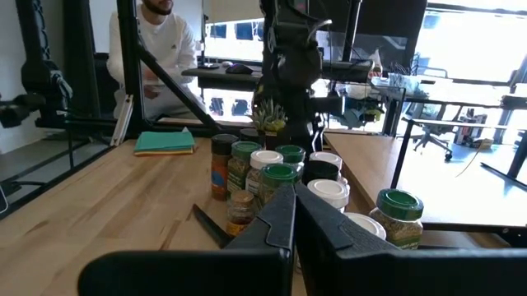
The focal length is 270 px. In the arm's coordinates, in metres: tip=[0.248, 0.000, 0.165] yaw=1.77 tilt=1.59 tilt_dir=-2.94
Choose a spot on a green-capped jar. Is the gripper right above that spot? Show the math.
Green-capped jar: pixel (398, 212)
Spot straight below the gripper: below the picture
Error right in the picture: about 0.128 m
Error up in the picture: about 0.135 m
Picture right, in the arm's axes = (cos(yaw), sin(yaw)) = (cos(1.77), sin(1.77)) = (-0.198, 0.980)
Picture up, in the arm's axes = (-sin(yaw), cos(yaw)) = (-0.980, -0.198)
Move = error right * picture right + error up * picture up = 0.128 * (-0.198, 0.980) + 0.135 * (-0.980, -0.198) = (-0.158, 0.099) m
Goal = tip + move = (0.248, 0.000) + (-0.158, 0.099) = (0.090, 0.099) m
Distance to move = sqrt((-0.158)^2 + 0.099^2) = 0.186 m
Lined up (within 0.02 m)? 0.186 >= 0.02, so no
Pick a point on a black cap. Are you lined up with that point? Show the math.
Black cap: pixel (224, 140)
Spot straight below the gripper: below the picture
Error right in the picture: about -0.074 m
Error up in the picture: about 0.303 m
Picture right, in the arm's axes = (cos(yaw), sin(yaw)) = (cos(1.77), sin(1.77)) = (-0.198, 0.980)
Picture up, in the arm's axes = (-sin(yaw), cos(yaw)) = (-0.980, -0.198)
Move = error right * picture right + error up * picture up = -0.074 * (-0.198, 0.980) + 0.303 * (-0.980, -0.198) = (-0.282, -0.133) m
Goal = tip + move = (0.248, 0.000) + (-0.282, -0.133) = (-0.034, -0.133) m
Distance to move = sqrt((-0.282)^2 + (-0.133)^2) = 0.312 m
Lined up (within 0.02 m)? 0.312 >= 0.02, so no
